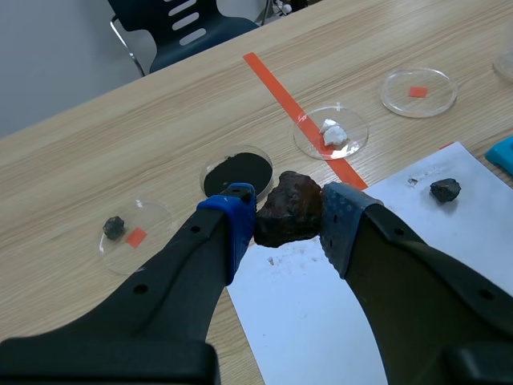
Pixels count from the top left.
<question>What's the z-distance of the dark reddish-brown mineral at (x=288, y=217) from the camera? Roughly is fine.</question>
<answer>14 cm</answer>
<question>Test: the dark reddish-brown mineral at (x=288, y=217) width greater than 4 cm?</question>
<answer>no</answer>
